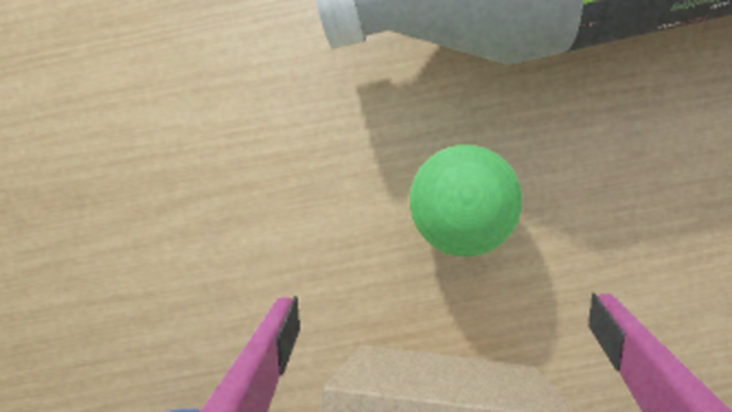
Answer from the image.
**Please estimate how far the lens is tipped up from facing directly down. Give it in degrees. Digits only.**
10

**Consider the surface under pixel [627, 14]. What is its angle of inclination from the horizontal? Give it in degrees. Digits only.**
72

